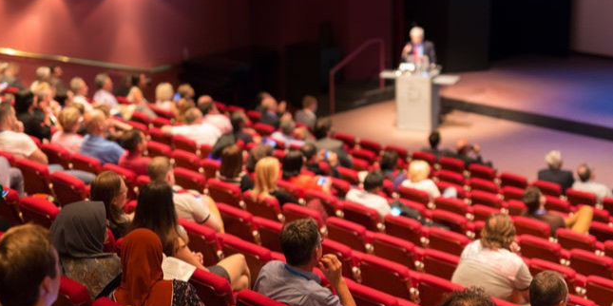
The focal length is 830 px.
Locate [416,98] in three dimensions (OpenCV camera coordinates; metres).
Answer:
(1.64, -0.81, 12.35)

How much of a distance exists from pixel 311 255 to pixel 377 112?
9653mm

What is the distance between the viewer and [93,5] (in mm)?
12597

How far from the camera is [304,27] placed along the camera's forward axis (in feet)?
47.2

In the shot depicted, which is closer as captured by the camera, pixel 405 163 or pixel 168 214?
pixel 168 214

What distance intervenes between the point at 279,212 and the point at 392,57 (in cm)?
953

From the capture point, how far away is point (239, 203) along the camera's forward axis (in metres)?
6.51

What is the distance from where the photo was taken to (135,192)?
21.0 ft

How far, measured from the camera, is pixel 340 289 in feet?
13.6

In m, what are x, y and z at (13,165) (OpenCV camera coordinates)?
(-2.28, 0.10, 6.36)

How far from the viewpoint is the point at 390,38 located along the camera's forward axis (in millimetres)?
14912

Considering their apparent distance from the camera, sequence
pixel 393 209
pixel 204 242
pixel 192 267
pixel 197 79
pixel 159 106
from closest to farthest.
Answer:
pixel 192 267, pixel 204 242, pixel 393 209, pixel 159 106, pixel 197 79

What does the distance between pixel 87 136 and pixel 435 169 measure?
13.9 ft

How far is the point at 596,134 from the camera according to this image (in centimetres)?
1206

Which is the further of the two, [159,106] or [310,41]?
[310,41]

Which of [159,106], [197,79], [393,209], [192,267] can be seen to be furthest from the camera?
[197,79]

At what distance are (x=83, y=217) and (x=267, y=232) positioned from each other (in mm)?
1780

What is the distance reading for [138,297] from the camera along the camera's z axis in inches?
135

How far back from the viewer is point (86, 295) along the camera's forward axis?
3.63m

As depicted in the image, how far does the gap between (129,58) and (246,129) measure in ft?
14.7

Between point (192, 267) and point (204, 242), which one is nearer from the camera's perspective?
point (192, 267)

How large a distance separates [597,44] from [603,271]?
431 inches

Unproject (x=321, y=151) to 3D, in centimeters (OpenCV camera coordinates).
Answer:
(16, -2, 886)
